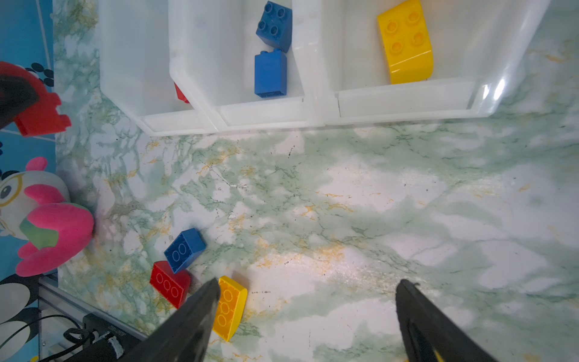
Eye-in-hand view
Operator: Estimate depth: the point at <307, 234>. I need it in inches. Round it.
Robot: 9 in from the camera.
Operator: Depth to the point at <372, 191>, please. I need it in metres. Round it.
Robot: 0.20 m.
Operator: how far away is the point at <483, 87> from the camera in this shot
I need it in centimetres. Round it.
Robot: I'd estimate 13 cm.
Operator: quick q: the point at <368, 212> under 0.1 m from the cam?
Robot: no
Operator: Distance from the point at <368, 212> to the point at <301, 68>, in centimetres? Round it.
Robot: roughly 13 cm
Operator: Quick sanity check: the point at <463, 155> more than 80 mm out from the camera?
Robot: yes
